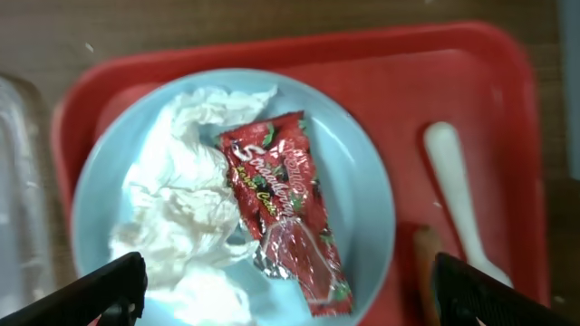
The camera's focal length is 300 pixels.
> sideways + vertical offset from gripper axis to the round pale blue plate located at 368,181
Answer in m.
right 0.053 meters, down 0.025 meters
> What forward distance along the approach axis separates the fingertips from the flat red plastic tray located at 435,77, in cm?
13.9 centimeters
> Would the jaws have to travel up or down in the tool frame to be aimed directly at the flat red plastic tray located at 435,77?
up
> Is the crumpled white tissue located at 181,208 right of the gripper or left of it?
left
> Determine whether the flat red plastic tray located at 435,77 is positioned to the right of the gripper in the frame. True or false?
true
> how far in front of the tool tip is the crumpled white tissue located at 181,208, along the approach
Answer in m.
0.084 meters
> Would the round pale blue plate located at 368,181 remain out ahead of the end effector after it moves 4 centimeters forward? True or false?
true
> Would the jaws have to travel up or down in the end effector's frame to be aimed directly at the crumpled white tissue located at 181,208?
down
